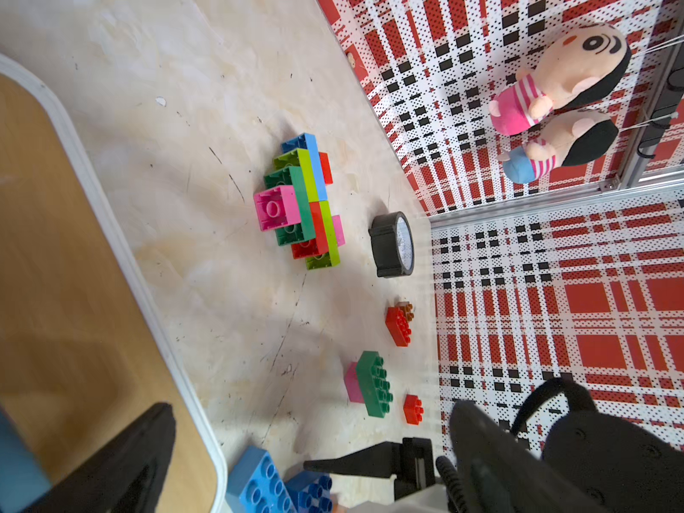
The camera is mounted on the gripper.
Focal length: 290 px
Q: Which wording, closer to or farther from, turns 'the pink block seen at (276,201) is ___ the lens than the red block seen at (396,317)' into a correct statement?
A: closer to
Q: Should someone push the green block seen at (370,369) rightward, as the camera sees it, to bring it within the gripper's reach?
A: no
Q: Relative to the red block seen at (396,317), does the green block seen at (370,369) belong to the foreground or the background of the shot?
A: the foreground
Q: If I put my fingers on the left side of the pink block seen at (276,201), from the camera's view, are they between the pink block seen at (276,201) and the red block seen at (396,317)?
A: no
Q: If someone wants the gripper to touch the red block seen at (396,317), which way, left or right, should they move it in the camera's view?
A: right
